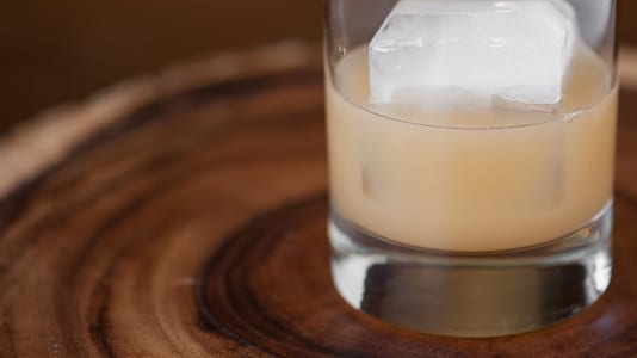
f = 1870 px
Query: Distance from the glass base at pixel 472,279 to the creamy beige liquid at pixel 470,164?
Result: 33 millimetres
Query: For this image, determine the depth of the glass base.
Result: 487 millimetres
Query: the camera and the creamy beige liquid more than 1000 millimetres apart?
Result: no
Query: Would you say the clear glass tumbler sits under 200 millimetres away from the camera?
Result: no
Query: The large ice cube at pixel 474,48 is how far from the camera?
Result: 473 millimetres
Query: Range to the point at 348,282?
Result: 510 millimetres
